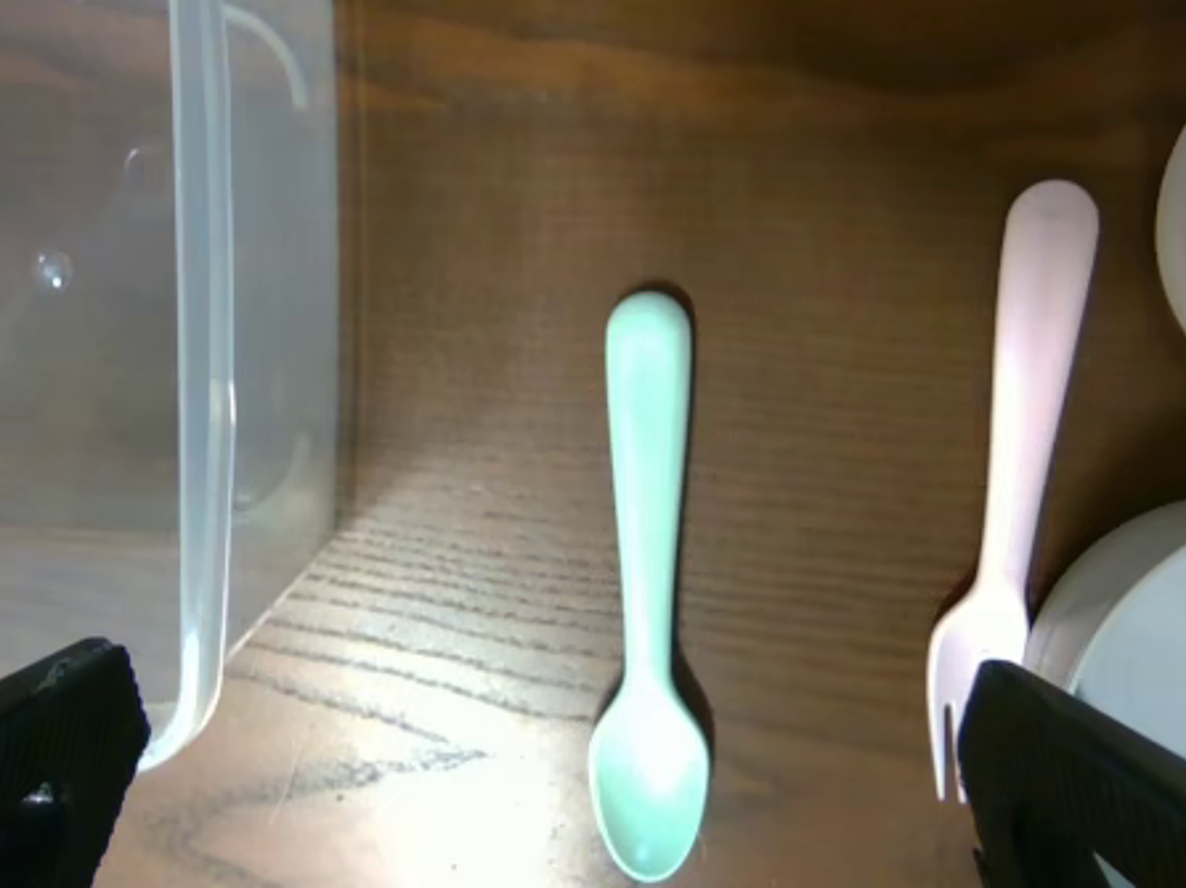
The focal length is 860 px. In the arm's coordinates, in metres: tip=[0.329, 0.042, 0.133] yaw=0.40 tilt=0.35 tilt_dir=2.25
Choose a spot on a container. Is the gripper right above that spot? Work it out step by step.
Container: pixel (19, 247)
Spot straight below the gripper: (595, 486)
Error right in the picture ≈ -0.168 m
Error up in the picture ≈ 0.067 m
Picture right, in the arm's axes = (cos(yaw), sin(yaw)) = (cos(0.40), sin(0.40)) = (0.921, 0.389)
Picture up, in the arm's axes = (-sin(yaw), cos(yaw)) = (-0.389, 0.921)
Move = error right * picture right + error up * picture up = -0.168 * (0.921, 0.389) + 0.067 * (-0.389, 0.921) = (-0.181, -0.004) m
Goal = tip + move = (0.329, 0.042) + (-0.181, -0.004) = (0.148, 0.038) m
Distance to move = sqrt((-0.181)^2 + (-0.004)^2) = 0.181 m
Lined up (within 0.02 m)? 0.181 >= 0.02, so no
